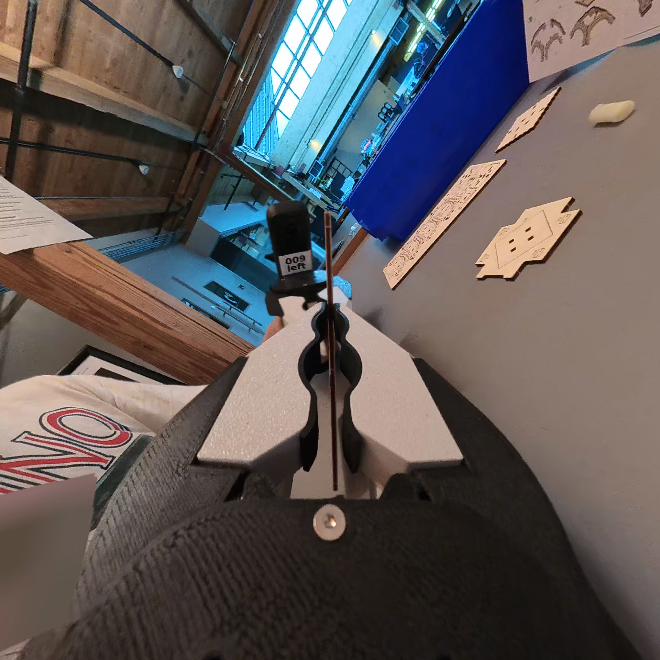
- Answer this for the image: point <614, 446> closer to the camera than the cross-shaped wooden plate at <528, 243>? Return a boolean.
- True
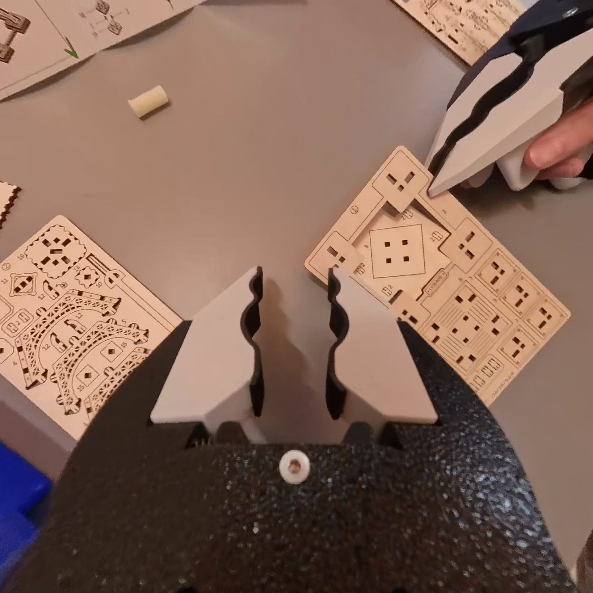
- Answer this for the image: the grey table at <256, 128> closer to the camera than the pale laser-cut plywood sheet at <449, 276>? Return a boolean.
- False
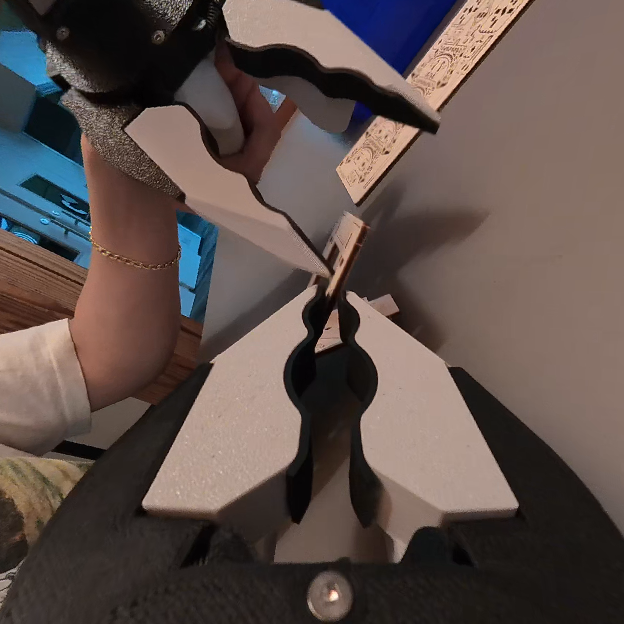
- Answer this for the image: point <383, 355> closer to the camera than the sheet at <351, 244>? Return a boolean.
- True
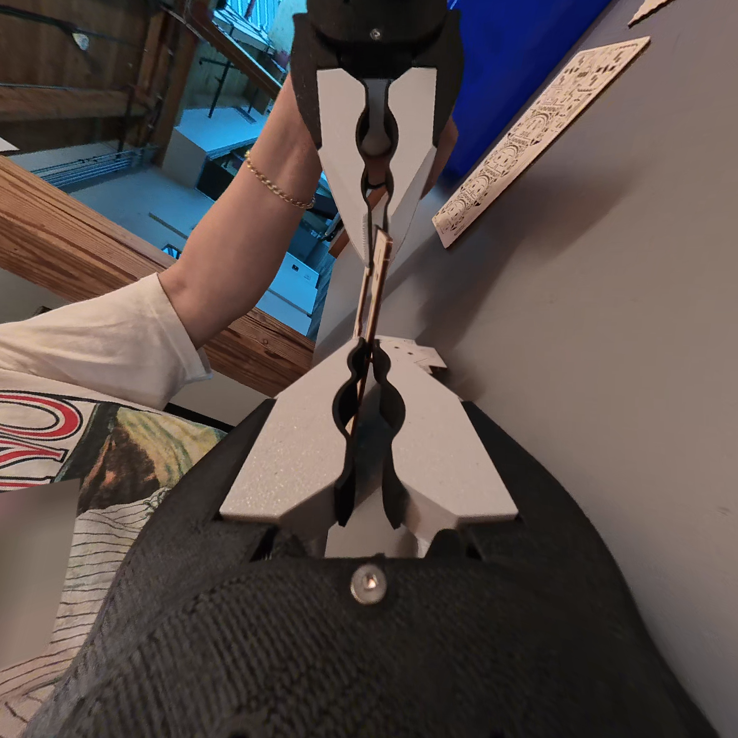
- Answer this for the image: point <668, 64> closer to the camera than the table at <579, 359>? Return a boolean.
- False
